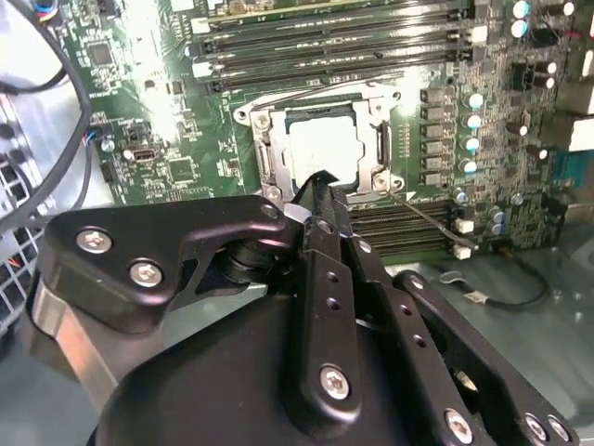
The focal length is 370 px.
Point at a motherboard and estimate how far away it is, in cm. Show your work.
Location: (432, 104)
Opposite edges: (90, 131), (585, 131)
Span in the image = 585 - 90 = 495 px
Actual span ≈ 28.5 cm
Depth = focal length * actual span / span in the image = 370 * 28.5 / 495 = 21.3 cm
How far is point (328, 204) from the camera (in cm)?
15.2
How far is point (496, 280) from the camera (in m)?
0.25
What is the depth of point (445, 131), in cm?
23.2
